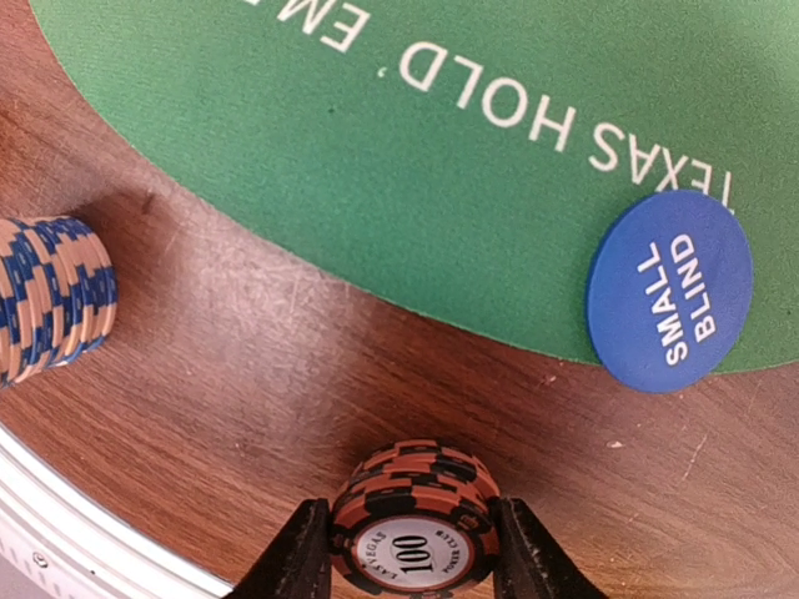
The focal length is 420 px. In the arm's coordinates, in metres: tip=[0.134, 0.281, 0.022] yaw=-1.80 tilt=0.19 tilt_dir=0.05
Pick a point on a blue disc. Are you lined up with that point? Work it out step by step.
Blue disc: at (672, 273)
Spot straight below the gripper: (412, 523)
Gap right in the picture ≈ 0.059 m
Gap up in the picture ≈ 0.059 m
Picture right, in the arm's axes = (cos(yaw), sin(yaw)) = (cos(-1.80), sin(-1.80)) = (-0.227, -0.974)
Picture up, in the arm's axes = (-sin(yaw), cos(yaw)) = (0.974, -0.227)
Move = gap right * picture right + gap up * picture up = 0.059 * (-0.227, -0.974) + 0.059 * (0.974, -0.227) = (0.044, -0.071) m
Goal = tip + move = (0.134, 0.281) + (0.044, -0.071) = (0.178, 0.210) m
Length of the move = sqrt(0.044^2 + (-0.071)^2) = 0.084 m
Lined up (within 0.02 m)? 0.084 >= 0.02, so no
